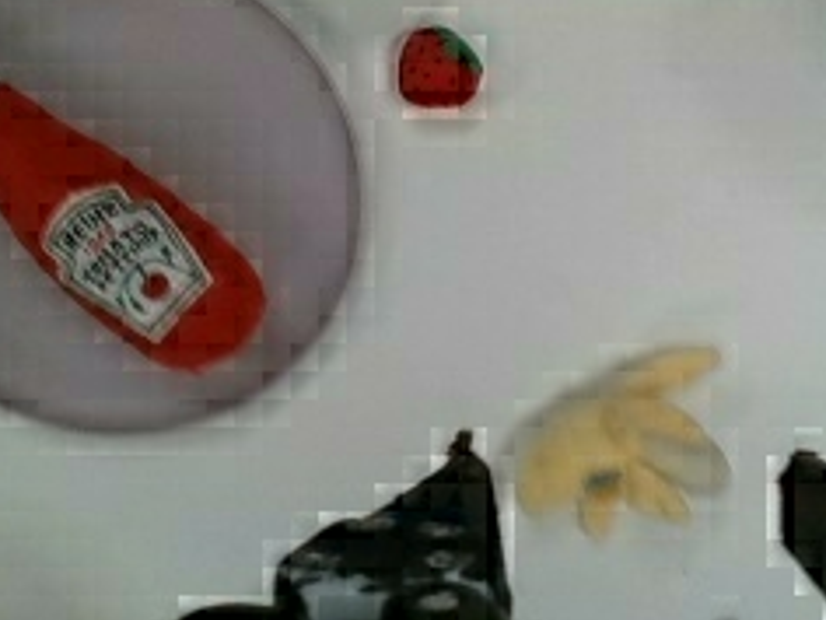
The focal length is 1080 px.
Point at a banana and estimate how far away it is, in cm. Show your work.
Position in the image: (621, 439)
Endpoints: (513, 467), (702, 428)
Span in pixels = sqrt((702 - 513)^2 + (467 - 428)^2) = 193 px
Actual span: about 10.5 cm
Depth = focal length * actual span / span in pixels = 1080 * 10.5 / 193 = 58.8 cm
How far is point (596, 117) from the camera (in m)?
0.592
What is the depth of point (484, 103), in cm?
59.6
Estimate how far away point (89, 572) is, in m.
0.586
